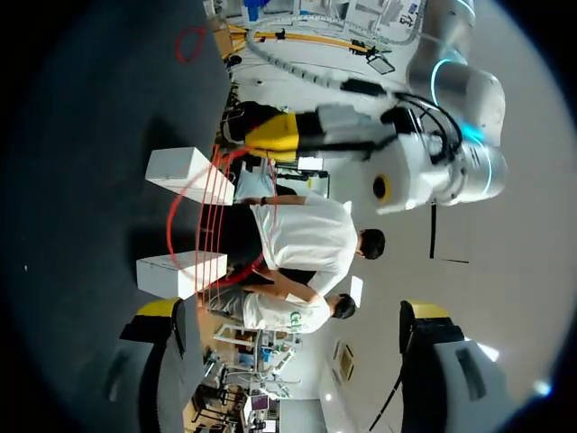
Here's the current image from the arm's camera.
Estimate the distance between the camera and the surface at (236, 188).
145 cm
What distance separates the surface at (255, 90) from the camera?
252 cm
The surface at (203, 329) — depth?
213 cm
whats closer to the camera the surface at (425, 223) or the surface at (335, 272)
the surface at (335, 272)
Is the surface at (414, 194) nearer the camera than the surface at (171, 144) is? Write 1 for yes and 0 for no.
1
